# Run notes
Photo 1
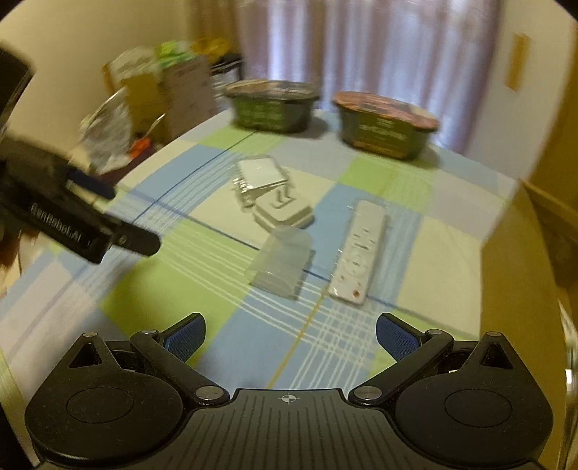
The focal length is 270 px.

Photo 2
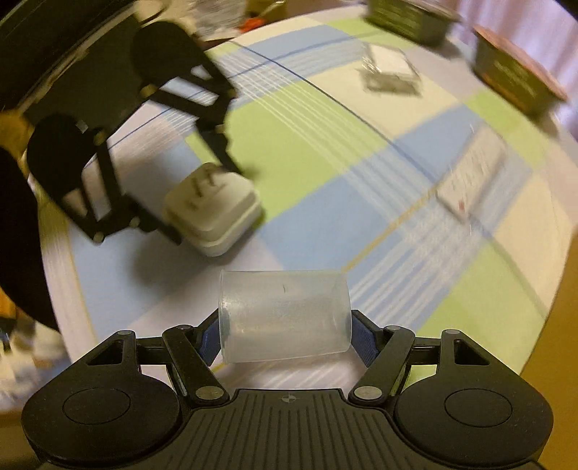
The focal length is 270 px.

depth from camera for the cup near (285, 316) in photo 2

Roughly 0.12 m

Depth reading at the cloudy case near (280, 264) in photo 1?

Roughly 0.29 m

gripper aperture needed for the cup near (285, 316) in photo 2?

Roughly 0.04 m

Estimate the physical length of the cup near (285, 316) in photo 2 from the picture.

Roughly 0.06 m

